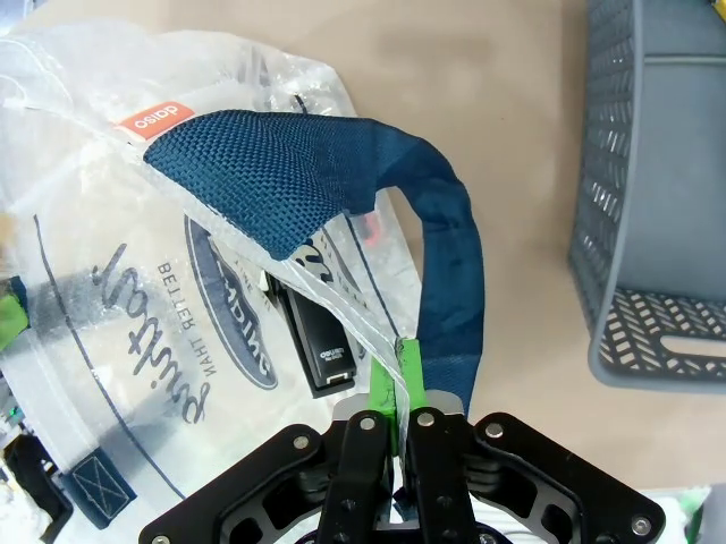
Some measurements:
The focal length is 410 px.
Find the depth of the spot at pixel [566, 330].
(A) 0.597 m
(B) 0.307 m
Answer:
B
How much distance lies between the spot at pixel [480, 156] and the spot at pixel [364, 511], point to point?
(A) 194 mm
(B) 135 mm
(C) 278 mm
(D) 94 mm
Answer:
C
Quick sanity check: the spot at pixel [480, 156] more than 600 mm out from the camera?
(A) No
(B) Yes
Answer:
A
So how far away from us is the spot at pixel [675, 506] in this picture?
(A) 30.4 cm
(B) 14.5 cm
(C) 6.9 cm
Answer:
A
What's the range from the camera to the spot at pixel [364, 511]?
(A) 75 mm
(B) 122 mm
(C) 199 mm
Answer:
A
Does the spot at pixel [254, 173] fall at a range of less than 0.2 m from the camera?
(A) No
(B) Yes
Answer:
B
